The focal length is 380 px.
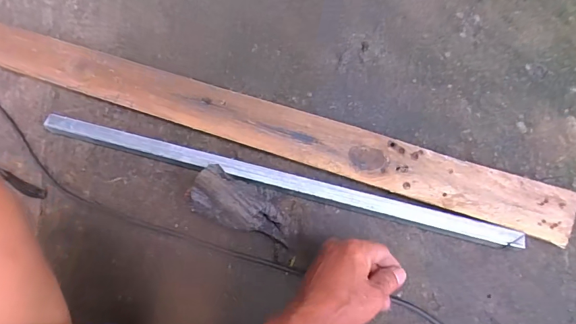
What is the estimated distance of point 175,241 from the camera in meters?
0.49

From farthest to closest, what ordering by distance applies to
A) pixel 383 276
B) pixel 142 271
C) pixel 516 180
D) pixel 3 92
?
pixel 3 92, pixel 142 271, pixel 516 180, pixel 383 276

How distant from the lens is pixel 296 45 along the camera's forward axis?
1.639 feet

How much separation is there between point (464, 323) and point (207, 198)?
1.090 ft

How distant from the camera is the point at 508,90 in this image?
462mm

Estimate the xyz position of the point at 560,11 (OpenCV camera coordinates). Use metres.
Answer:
(0.338, -0.186, 0.467)

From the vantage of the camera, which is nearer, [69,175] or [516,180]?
[516,180]

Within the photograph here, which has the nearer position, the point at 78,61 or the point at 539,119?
the point at 539,119

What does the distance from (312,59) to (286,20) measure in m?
0.06

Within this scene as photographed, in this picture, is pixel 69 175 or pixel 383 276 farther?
pixel 69 175

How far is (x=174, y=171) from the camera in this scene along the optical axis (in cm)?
49.9

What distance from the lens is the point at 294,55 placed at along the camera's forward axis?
0.50 m

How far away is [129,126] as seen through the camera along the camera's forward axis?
0.51m

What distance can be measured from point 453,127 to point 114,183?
0.44 metres

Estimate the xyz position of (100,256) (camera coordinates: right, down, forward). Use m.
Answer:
(-0.245, 0.124, 0.493)

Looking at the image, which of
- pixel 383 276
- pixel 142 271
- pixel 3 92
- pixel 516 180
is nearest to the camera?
pixel 383 276

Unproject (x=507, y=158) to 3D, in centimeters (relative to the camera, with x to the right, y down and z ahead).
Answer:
(26.4, -0.4, 45.3)

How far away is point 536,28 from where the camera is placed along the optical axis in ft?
1.53

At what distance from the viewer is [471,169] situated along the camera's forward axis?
1.447ft

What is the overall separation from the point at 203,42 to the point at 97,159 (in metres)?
0.21

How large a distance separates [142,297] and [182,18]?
37.7 centimetres

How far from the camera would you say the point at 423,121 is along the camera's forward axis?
0.47 m

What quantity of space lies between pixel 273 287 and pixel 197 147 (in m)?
0.20
